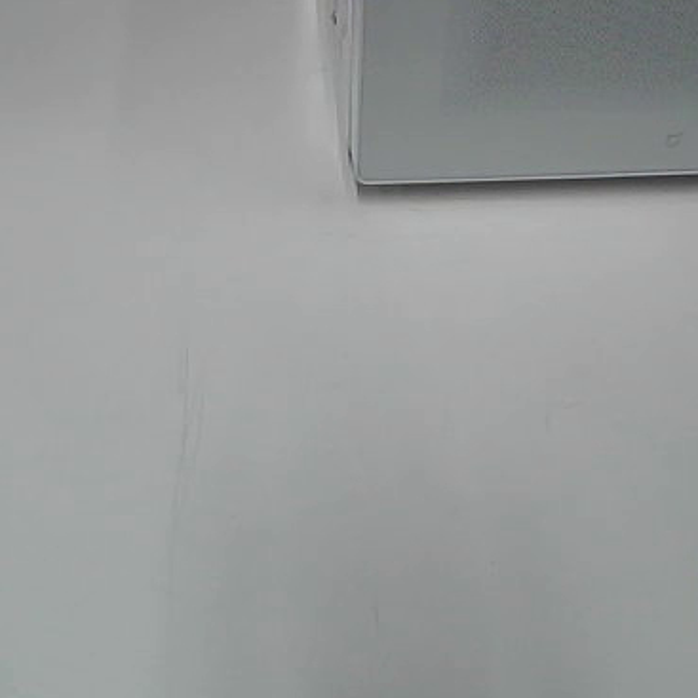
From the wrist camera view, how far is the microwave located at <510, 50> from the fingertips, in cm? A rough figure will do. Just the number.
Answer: 40
